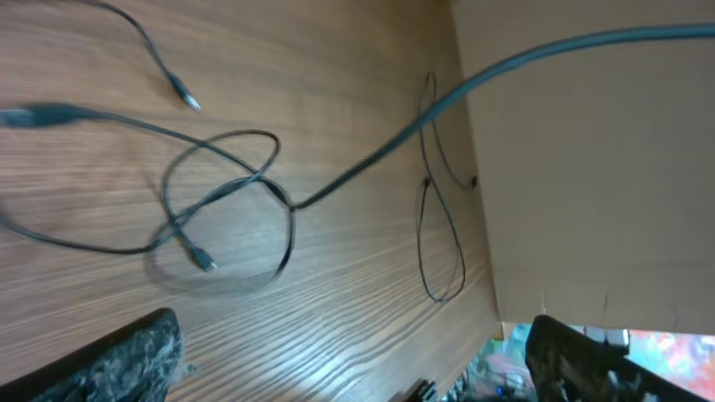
- Would you say point (451,178) lies more than 100 centimeters from where the camera is? Write 1 for yes and 0 for no.
- 0
- Distance, point (253,185) to point (389,174)? (in cm)
- 25.8 centimeters.
- How far back from the lens is point (457,288)? (in cm)
- 72.1 centimeters.
- Need to know if point (209,238) is further from the camera than point (389,174). Write 1 for yes and 0 for no.
- 0
